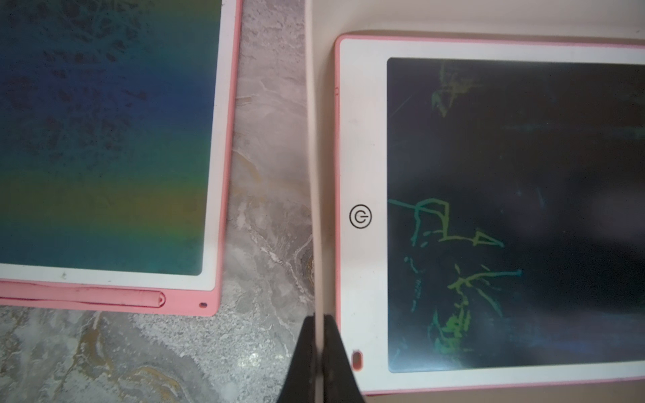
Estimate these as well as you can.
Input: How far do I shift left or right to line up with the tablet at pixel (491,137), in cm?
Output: 10 cm to the right.
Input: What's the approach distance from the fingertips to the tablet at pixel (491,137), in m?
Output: About 0.07 m.
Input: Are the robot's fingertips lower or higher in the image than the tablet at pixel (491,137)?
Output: Lower.
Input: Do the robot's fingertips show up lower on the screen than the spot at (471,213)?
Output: Yes.
